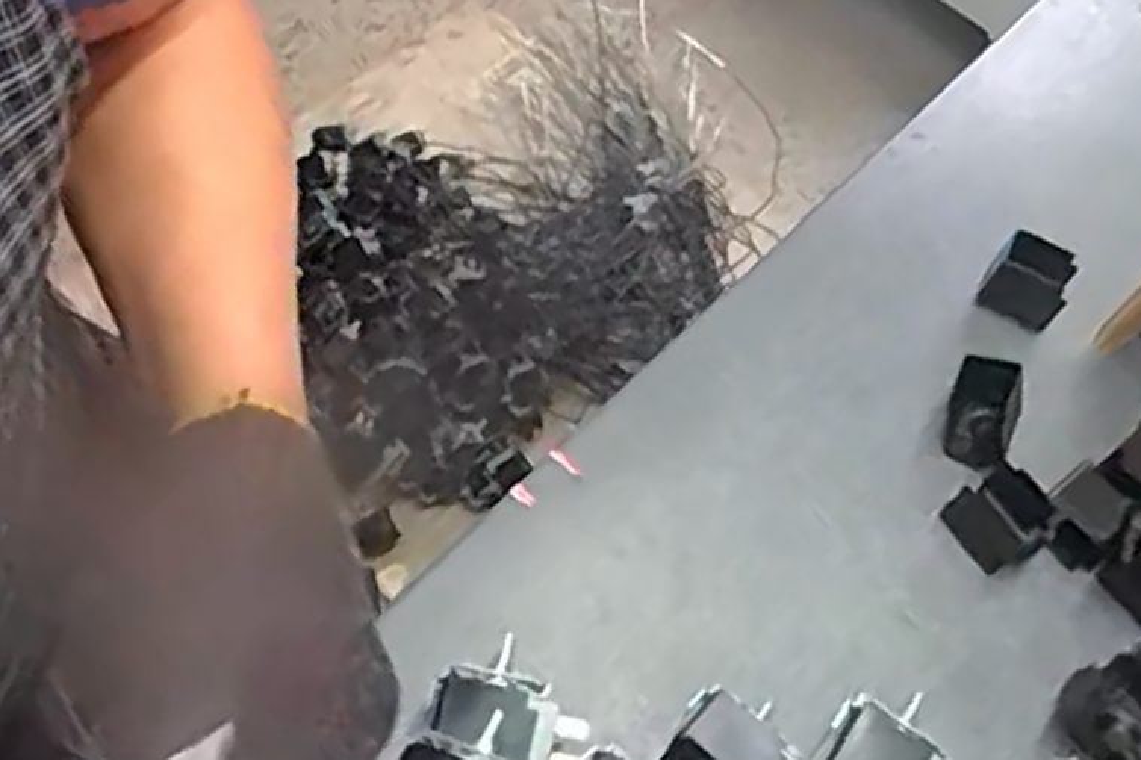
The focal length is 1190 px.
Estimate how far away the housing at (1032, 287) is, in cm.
59.8
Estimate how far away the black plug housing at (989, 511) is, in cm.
52.7
